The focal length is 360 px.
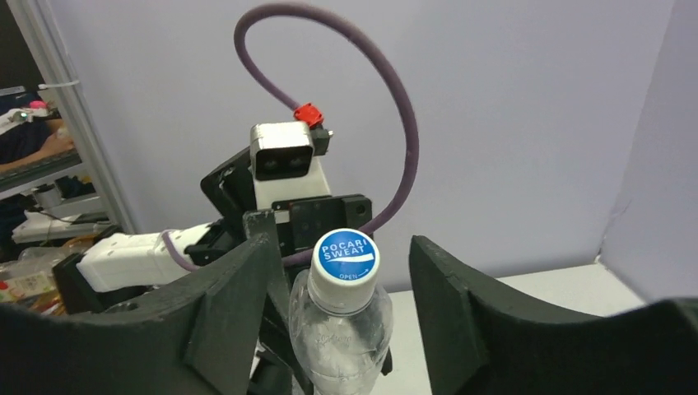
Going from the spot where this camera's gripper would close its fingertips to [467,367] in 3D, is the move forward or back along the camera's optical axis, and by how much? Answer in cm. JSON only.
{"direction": "back", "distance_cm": 6.7}

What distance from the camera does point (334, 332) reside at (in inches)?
6.83

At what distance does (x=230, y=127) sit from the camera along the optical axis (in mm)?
624

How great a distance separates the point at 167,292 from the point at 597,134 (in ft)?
2.750

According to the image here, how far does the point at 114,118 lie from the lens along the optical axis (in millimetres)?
598

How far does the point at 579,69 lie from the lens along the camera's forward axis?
0.639m

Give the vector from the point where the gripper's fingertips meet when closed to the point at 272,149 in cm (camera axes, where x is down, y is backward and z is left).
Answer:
(-5.0, -9.3, 4.7)

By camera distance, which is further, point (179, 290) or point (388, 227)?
point (388, 227)

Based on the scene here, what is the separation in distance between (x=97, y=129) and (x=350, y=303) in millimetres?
634

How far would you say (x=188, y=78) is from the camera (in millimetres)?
580

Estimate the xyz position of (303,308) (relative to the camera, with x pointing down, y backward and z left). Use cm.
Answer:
(5.6, -18.1, 2.2)

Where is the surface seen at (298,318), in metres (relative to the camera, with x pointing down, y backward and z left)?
(0.063, -0.186, 0.025)

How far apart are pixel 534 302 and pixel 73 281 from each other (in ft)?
1.693

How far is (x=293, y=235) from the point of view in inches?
10.52

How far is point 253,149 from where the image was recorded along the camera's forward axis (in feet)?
0.801

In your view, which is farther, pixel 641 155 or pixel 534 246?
pixel 534 246

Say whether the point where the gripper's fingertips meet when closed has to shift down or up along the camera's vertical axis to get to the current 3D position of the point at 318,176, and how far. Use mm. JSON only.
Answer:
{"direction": "up", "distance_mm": 35}

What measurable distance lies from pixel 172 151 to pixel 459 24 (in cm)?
53.9

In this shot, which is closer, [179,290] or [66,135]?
[179,290]

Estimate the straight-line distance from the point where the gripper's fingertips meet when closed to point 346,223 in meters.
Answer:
0.120

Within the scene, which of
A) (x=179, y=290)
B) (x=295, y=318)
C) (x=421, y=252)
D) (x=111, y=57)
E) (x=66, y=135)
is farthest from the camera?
(x=66, y=135)

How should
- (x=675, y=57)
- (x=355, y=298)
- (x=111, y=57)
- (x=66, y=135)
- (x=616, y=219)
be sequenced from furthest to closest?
(x=616, y=219)
(x=66, y=135)
(x=675, y=57)
(x=111, y=57)
(x=355, y=298)

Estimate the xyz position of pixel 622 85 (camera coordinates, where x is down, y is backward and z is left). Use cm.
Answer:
(-20.9, -66.2, -51.9)

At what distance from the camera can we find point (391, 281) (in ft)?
2.739

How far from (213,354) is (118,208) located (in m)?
0.687

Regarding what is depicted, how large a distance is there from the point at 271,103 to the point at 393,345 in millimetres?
516

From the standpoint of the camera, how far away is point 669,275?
2.263 ft
